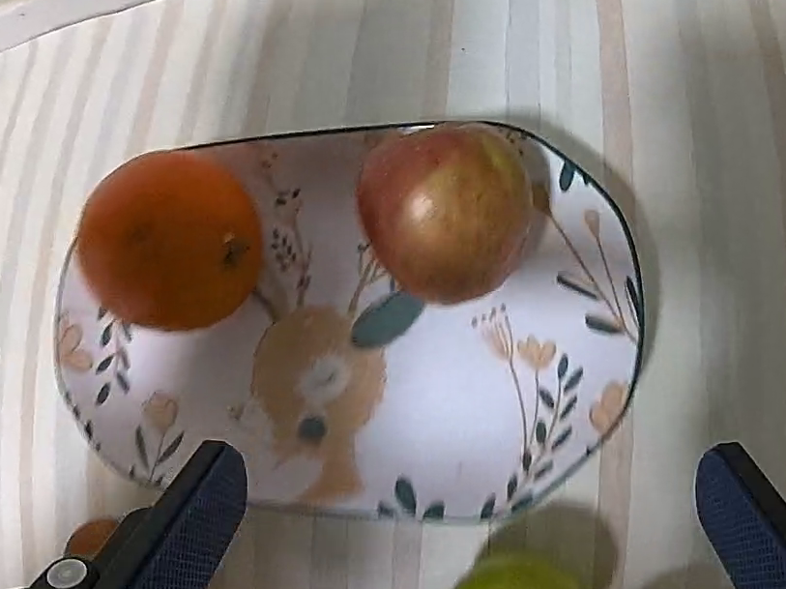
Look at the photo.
Q: Which side of the image would the reddish apple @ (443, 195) move toward on its way to the orange @ (169, 239), the left or the right?
A: Left.
Q: Where the orange @ (169, 239) is the reference, is the oval patterned plate @ (367, 400) right or left of it in the photo?
A: Right.
Q: So the gripper opens to 1 in. Is the reddish apple narrow enough for it?
A: No.
Q: Please state whether the reddish apple is down or up from the oval patterned plate @ (367, 400) in the image frame.
A: Up.
Q: To head to the orange @ (169, 239), should the oval patterned plate @ (367, 400) move down or up in the image?
A: Up.
